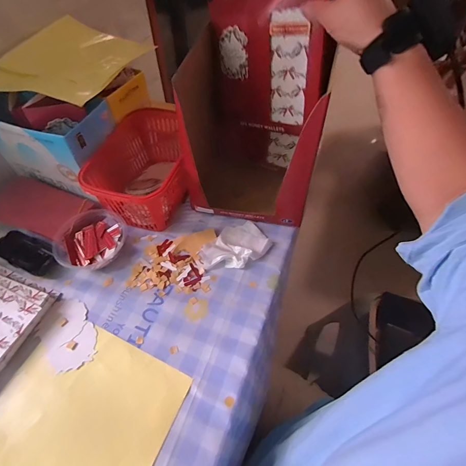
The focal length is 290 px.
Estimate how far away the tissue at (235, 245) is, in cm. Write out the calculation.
Edges: (202, 267), (261, 231)
Actual span ≈ 11.5 cm
Span in pixels = √((261 − 202)² + (267 − 231)²) = 69 px
Depth = focal length × actual span ÷ span in pixels = 290 × 11.5 ÷ 69 = 48.3 cm
